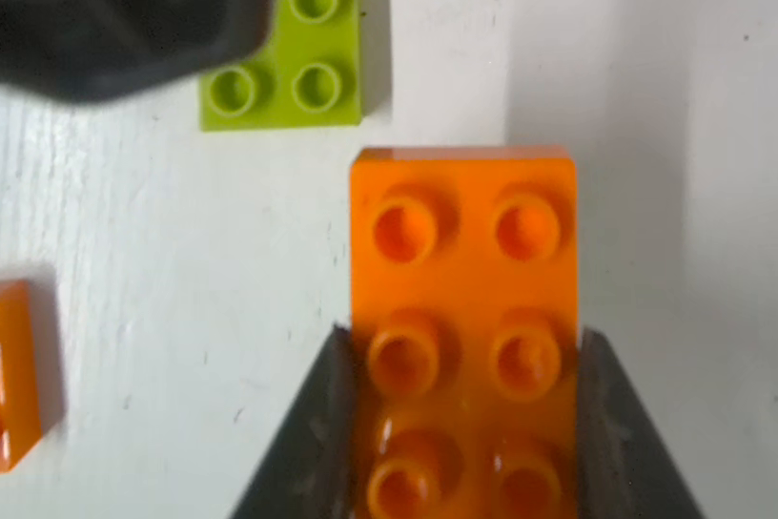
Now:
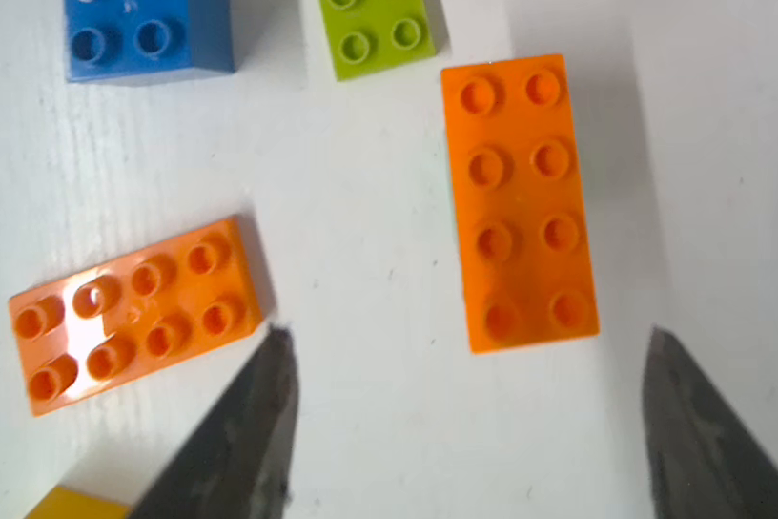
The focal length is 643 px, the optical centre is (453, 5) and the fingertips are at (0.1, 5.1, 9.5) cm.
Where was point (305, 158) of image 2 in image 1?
[140, 222]
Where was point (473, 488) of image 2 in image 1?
out of view
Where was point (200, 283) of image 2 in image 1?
out of view
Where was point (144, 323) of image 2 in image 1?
out of view
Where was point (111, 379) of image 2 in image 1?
out of view
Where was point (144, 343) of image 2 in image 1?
out of view
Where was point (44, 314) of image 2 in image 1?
out of view
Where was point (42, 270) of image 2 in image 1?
out of view
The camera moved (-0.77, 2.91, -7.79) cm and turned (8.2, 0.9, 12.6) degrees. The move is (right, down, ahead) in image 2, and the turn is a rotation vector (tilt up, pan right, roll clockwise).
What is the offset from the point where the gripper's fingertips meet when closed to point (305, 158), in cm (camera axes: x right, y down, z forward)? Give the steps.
In image 1: (140, 222)
Lens distortion: small
With the camera's turn undone = (140, 222) rotated by (-8.2, -0.9, -12.6) degrees = (175, 403)
Disparity in y = 403 - 158 = 245 px
Pixels from centre = 403 - 5 = 398 px
Depth = (focal length * move down - pixels from centre * move ahead) / disparity = (643 * 2.91 - 398 * (-7.79)) / 245 = (1871.13 - (-3100.42)) / 245 = 4971.55 / 245 = 20.3 cm
Right of the camera ~ -4.7 cm
Down from the camera ~ 4.5 cm
From the fingertips = (right, down, depth) - fingertips = (-4.7, 4.5, 20.3) - (0.1, 5.1, 9.5) = (-4.8, -0.6, 10.8) cm
Would closing now pinch that exact spot? no
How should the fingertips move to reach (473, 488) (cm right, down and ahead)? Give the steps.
In image 1: out of view, so can't triangulate
Depth by eye ~ 19.2 cm
Right of the camera ~ 0.6 cm
Down from the camera ~ 13.5 cm
From the fingertips = (right, down, depth) - fingertips = (0.6, 13.5, 19.2) - (0.1, 5.1, 9.5) = (0.5, 8.4, 9.7) cm
Would closing now pinch that exact spot? no
